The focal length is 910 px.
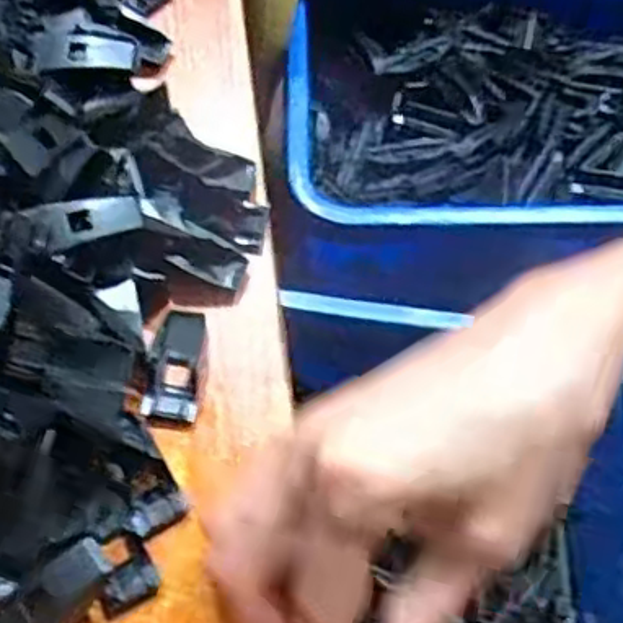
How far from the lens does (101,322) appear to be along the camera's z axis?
314mm

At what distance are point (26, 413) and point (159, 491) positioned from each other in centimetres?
5.2

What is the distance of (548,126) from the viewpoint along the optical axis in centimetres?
79.9

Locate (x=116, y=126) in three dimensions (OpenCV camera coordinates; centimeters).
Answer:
(-7.9, -7.5, 36.1)

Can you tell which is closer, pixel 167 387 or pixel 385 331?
pixel 167 387

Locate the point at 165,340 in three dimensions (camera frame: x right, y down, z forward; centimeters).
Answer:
(-5.3, 1.0, 33.0)

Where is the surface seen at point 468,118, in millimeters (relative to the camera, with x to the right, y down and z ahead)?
(136, -169, 804)

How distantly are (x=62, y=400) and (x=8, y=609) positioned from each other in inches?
2.67

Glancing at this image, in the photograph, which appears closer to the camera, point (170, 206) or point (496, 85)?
point (170, 206)

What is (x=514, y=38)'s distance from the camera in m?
0.89

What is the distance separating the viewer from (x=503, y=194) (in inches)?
30.52

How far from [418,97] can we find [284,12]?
0.507ft

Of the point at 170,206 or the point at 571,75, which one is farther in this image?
the point at 571,75

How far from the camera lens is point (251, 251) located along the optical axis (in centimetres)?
34.9

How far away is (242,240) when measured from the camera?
0.35 m

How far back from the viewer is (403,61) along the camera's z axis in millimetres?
833

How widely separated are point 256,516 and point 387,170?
1.871ft

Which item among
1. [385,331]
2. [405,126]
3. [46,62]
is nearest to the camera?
[46,62]

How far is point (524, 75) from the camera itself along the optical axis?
2.704 ft

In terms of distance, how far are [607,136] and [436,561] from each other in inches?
25.41

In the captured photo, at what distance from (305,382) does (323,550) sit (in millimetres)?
433

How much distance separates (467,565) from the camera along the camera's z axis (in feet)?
0.79

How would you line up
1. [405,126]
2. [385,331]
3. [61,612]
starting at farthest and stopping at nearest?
[405,126]
[385,331]
[61,612]
